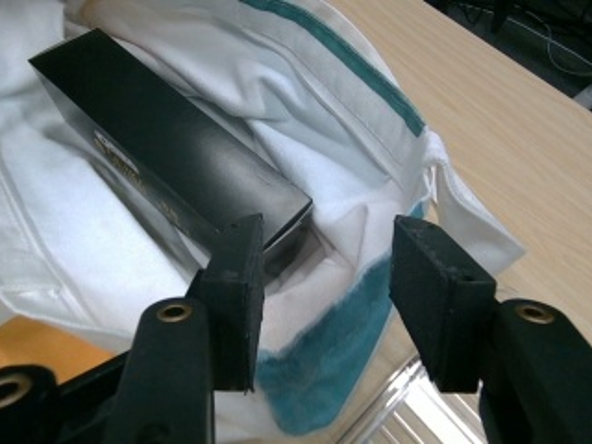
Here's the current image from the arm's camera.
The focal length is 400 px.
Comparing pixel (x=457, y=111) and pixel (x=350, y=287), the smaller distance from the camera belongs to pixel (x=350, y=287).
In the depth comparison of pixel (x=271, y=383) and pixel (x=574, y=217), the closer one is pixel (x=271, y=383).
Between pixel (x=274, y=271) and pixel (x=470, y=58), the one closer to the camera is pixel (x=274, y=271).
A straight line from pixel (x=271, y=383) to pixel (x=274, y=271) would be 107 mm long.
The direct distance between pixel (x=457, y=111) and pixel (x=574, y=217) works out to 125 mm.
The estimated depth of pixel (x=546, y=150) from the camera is 339 mm.
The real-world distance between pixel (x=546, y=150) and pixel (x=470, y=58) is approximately 122 mm.
